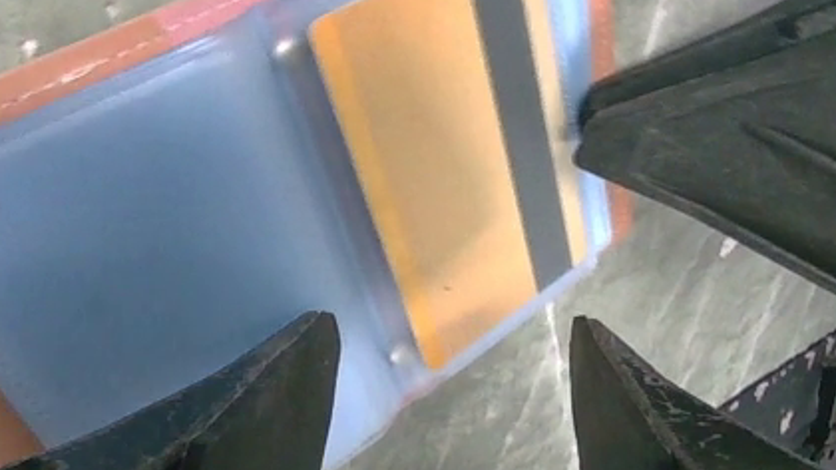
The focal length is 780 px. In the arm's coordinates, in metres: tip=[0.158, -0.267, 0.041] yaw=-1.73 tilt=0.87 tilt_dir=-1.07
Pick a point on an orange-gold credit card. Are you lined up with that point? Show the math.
Orange-gold credit card: pixel (424, 178)
Going straight down, the gripper lands at: (404, 295)
Error right in the picture ~ 0.005 m
Error up in the picture ~ 0.025 m
Picture right, in the arm's axes = (cos(yaw), sin(yaw)) = (cos(-1.73), sin(-1.73)) = (-0.159, -0.987)
Picture up, in the arm's axes = (-sin(yaw), cos(yaw)) = (0.987, -0.159)
Move = error right * picture right + error up * picture up = 0.005 * (-0.159, -0.987) + 0.025 * (0.987, -0.159) = (0.024, -0.009) m
New position = tip + move = (0.158, -0.267) + (0.024, -0.009) = (0.182, -0.276) m
Distance to move = sqrt(0.024**2 + (-0.009)**2) = 0.026 m
Lined up (within 0.02 m)? 0.026 >= 0.02, so no
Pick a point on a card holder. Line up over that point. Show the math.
Card holder: pixel (68, 237)
Going straight down, the gripper lands at: (404, 295)
Error right in the picture ~ -0.062 m
Error up in the picture ~ 0.028 m
Picture right, in the arm's axes = (cos(yaw), sin(yaw)) = (cos(-1.73), sin(-1.73)) = (-0.159, -0.987)
Picture up, in the arm's axes = (-sin(yaw), cos(yaw)) = (0.987, -0.159)
Move = error right * picture right + error up * picture up = -0.062 * (-0.159, -0.987) + 0.028 * (0.987, -0.159) = (0.037, 0.057) m
New position = tip + move = (0.158, -0.267) + (0.037, 0.057) = (0.195, -0.210) m
Distance to move = sqrt(0.037**2 + 0.057**2) = 0.068 m
Already lined up (within 0.02 m)? 0.068 >= 0.02, so no
